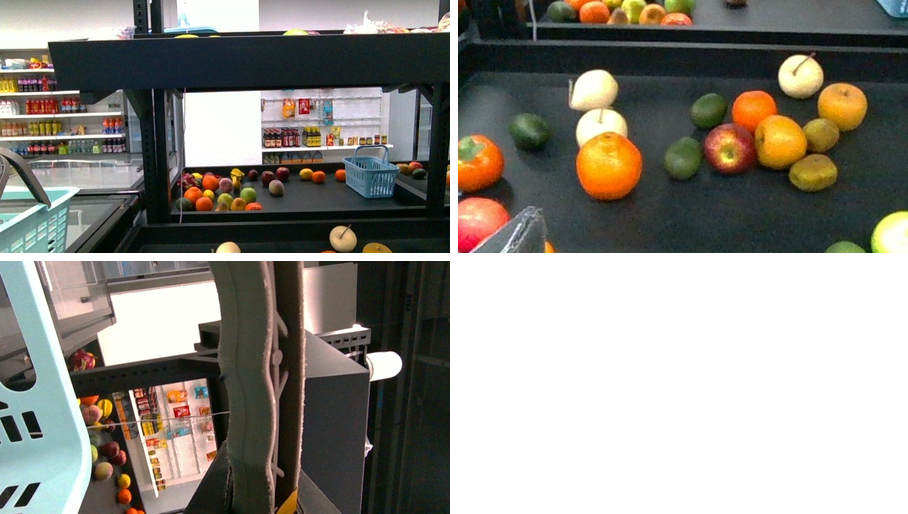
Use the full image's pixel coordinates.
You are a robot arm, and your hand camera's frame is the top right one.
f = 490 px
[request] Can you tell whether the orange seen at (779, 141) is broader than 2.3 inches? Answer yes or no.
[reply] yes
